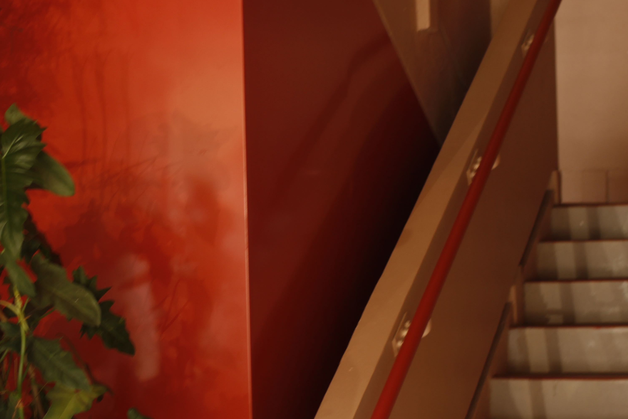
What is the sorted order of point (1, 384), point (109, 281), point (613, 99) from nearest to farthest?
1. point (1, 384)
2. point (109, 281)
3. point (613, 99)

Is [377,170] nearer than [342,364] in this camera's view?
No

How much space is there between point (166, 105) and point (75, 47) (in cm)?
31

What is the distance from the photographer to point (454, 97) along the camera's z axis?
173 inches

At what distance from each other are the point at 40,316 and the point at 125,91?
0.71 meters

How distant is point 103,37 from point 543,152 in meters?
2.71

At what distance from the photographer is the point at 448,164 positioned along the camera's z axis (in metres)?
3.31

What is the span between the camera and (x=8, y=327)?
208 cm

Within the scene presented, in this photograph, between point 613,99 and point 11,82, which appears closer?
point 11,82

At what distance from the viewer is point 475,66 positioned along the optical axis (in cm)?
468

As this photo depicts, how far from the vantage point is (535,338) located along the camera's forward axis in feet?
12.4

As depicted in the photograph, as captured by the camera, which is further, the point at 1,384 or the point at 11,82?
the point at 11,82

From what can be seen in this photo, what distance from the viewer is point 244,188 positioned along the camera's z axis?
2473mm

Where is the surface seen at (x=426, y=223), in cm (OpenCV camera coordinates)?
(34, 4, 299)

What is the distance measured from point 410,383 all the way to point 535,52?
1.70 meters

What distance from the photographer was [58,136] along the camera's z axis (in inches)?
103

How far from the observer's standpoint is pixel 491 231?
3684mm

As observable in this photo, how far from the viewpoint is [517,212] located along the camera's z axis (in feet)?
13.5

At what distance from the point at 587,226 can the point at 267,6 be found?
2513 millimetres

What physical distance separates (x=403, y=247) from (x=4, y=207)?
1.33 m

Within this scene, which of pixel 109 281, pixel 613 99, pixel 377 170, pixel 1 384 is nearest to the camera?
pixel 1 384

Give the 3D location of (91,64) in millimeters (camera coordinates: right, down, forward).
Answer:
(-602, -391, 2581)

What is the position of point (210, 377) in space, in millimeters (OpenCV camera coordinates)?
(-264, 428, 2483)
